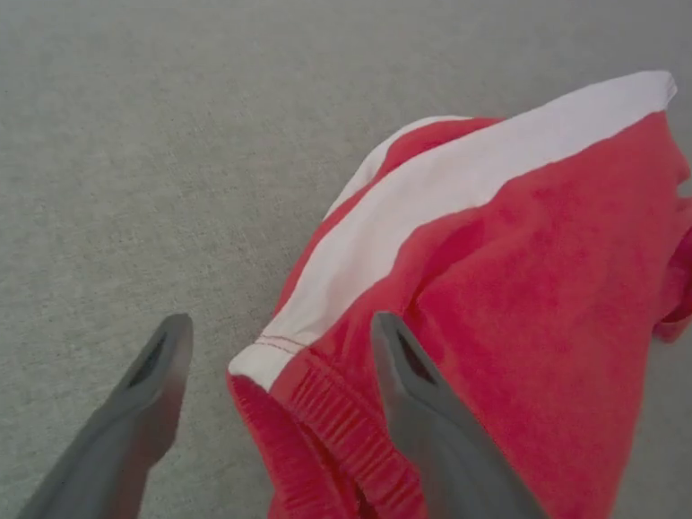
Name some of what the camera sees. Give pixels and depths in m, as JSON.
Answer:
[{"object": "gathered waistband", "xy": [347, 435], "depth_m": 0.123}]

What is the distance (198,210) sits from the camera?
187 millimetres

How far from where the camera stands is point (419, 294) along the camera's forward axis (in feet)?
0.504

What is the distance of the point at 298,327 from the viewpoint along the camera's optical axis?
0.140 meters

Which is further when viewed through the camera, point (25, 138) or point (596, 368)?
point (25, 138)

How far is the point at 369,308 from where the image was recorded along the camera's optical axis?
141 mm

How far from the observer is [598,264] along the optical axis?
0.180 metres

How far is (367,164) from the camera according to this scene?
208 millimetres

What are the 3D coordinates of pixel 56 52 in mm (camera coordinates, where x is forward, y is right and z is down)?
(225, -159, -114)

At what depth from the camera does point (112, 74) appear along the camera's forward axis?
8.77 inches

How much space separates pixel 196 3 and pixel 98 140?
0.142 metres

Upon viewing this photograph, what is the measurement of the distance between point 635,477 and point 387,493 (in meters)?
0.134

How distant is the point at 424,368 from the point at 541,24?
0.384 metres

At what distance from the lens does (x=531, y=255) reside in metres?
0.171

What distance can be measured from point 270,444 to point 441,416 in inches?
2.86

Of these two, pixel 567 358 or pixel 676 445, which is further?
pixel 676 445

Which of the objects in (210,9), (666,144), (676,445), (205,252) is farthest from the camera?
(210,9)

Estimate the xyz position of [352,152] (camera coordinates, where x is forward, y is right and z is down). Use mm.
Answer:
(227, 3, -54)
